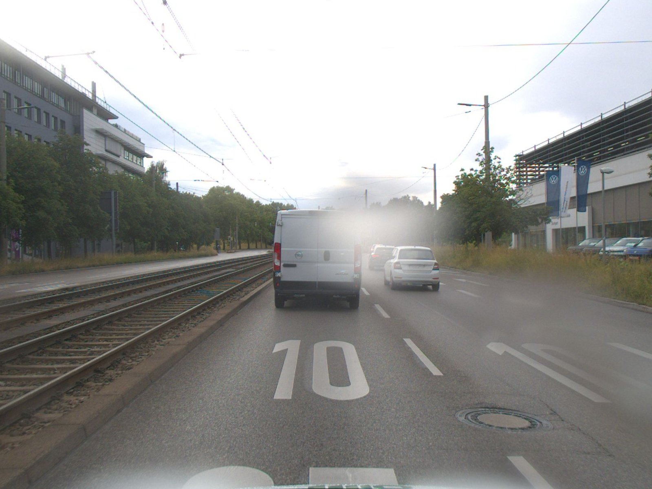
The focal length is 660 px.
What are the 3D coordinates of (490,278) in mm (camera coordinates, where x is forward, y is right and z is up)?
(30381, 7588, -1476)

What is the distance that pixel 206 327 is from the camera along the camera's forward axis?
11.0 meters

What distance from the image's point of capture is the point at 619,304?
1761 centimetres

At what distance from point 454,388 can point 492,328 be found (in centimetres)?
536

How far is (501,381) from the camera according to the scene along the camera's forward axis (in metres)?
7.49

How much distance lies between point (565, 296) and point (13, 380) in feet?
54.4

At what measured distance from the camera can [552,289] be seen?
74.8ft

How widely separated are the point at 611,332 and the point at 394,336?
4.13m

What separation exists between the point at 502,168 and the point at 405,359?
33.4 meters

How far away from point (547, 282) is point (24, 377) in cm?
2023

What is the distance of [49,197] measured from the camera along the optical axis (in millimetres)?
48903

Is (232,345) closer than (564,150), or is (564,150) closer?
(232,345)

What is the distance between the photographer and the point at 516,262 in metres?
29.3

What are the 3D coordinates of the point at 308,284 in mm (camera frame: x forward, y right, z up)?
(14279, -385, -828)

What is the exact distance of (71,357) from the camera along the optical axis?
29.8ft

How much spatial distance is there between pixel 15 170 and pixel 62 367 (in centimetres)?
4240

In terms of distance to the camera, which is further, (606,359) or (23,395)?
(606,359)

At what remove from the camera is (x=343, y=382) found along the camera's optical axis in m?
7.31

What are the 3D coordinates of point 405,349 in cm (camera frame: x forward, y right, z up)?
(965, 117, -146)

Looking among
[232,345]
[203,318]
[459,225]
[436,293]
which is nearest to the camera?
[232,345]

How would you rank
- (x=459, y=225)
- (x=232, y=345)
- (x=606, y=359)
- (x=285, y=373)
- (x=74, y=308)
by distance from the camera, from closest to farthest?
(x=285, y=373) < (x=606, y=359) < (x=232, y=345) < (x=74, y=308) < (x=459, y=225)

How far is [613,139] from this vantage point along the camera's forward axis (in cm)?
7171
